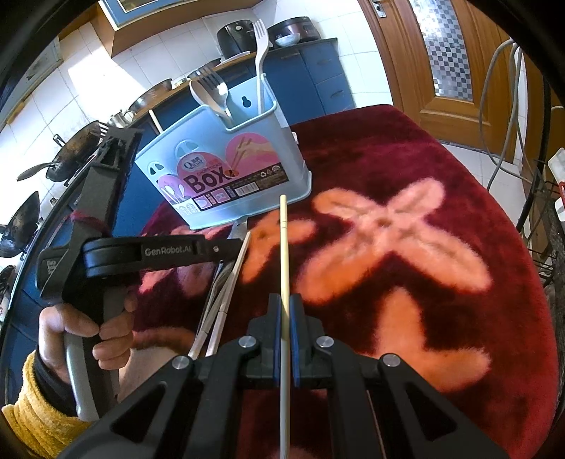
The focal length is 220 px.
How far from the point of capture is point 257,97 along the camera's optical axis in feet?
0.66

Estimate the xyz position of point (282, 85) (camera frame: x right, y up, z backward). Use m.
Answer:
(-0.002, 0.757, -0.827)

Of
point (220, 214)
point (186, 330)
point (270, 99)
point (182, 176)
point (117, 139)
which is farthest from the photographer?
point (220, 214)

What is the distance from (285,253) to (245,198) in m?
0.13

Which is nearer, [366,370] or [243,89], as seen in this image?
[366,370]

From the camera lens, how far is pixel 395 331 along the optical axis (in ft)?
0.35

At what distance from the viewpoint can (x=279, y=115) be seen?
193mm

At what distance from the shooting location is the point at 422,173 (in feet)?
0.62

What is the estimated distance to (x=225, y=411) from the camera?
44 millimetres

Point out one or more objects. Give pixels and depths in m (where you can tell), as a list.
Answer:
- wooden door (441, 63)
- cloth (405, 247): 0.140 m

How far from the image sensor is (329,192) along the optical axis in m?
0.23

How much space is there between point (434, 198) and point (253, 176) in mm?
184

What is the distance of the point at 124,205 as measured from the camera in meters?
0.56

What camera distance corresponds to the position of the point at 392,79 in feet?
3.03

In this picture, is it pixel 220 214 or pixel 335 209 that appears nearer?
pixel 335 209

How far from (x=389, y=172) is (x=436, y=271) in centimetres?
13.8

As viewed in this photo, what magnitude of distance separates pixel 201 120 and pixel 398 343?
235 millimetres

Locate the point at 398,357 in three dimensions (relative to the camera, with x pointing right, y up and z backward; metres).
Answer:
(0.042, -0.041, -0.064)
